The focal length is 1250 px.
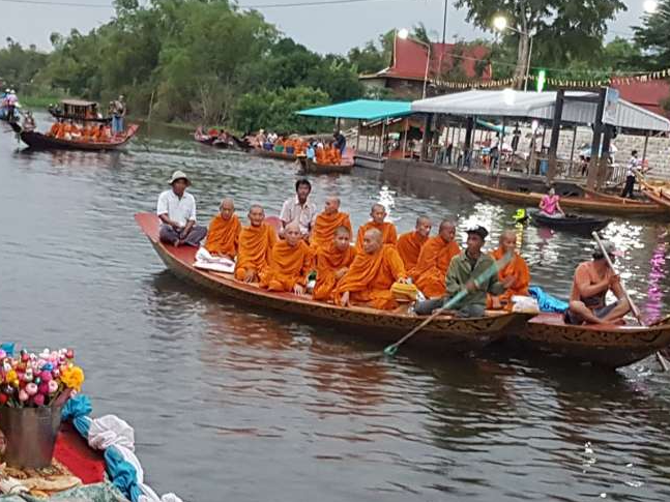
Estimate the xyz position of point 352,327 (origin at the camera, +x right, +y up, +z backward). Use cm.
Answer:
(20, -87, -1413)

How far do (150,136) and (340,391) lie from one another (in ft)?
173

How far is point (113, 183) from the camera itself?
33.7 metres

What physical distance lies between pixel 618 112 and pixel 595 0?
20080 mm

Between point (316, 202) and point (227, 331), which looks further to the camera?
point (316, 202)

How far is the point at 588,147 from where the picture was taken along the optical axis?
163 ft

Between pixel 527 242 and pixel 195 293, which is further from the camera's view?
pixel 527 242

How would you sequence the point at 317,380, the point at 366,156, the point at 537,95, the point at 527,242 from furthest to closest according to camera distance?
the point at 366,156 > the point at 537,95 > the point at 527,242 > the point at 317,380

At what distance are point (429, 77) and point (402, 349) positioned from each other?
172ft

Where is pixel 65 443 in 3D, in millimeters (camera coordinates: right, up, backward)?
(-1596, -1141, -7356)

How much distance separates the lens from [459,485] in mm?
9479

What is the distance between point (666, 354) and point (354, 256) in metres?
3.72

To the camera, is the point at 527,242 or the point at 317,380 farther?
the point at 527,242

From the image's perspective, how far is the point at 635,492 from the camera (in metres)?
9.68

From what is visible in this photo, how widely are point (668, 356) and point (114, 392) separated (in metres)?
6.36

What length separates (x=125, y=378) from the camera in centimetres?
1183

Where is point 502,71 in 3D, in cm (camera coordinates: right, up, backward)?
(894, 954, -6703)

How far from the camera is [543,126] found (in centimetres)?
4911

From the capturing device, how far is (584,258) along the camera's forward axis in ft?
81.8

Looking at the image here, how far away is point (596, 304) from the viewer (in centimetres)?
1384

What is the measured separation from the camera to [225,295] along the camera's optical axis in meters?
15.8

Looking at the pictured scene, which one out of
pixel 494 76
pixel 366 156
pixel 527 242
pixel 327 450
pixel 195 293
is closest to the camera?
pixel 327 450

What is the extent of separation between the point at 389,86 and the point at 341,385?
5425 centimetres
